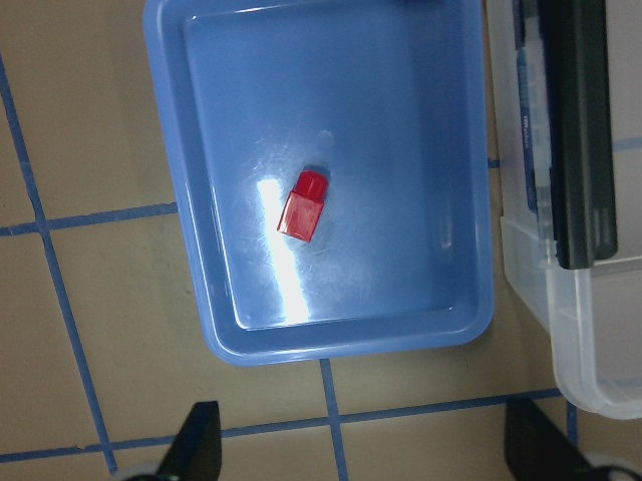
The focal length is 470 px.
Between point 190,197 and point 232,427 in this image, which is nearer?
point 190,197

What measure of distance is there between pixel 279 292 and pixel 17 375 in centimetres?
28.0

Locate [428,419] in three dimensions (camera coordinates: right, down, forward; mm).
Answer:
(106, 179, 470)

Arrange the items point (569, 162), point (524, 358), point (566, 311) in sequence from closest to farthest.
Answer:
point (569, 162) < point (566, 311) < point (524, 358)

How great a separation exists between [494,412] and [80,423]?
421 mm

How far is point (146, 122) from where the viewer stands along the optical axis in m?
0.41

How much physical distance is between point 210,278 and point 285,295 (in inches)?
2.84

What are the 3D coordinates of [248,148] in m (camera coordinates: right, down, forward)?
(-0.066, -0.083, 0.410)

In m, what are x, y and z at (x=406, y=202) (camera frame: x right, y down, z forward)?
(0.075, -0.036, 0.419)

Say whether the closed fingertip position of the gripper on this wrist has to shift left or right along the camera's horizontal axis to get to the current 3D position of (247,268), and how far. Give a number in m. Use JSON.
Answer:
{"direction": "left", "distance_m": 0.084}

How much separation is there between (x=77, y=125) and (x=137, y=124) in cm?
5.3

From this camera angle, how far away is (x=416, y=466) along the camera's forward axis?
19.01 inches

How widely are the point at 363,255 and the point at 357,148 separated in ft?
0.32

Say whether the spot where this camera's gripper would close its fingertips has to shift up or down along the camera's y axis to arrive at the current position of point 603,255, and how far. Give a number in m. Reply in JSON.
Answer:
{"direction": "up", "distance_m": 0.051}

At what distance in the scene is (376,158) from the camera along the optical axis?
1.348 ft

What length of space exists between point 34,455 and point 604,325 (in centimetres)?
59.1

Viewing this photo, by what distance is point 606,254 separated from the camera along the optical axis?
0.25 meters

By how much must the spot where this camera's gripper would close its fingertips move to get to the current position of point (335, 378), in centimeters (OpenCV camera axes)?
(-0.1, 7.7, 30.1)

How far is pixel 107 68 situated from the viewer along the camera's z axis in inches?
15.59

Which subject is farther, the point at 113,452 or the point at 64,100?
the point at 113,452

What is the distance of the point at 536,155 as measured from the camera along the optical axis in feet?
0.84

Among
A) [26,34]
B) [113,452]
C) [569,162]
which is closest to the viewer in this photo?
[569,162]

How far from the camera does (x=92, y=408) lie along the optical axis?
47.2 centimetres

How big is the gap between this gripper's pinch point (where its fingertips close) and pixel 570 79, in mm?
189

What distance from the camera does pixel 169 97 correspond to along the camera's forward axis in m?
0.37

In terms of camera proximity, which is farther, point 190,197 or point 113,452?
point 113,452

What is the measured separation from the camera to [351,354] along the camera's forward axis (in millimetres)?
426
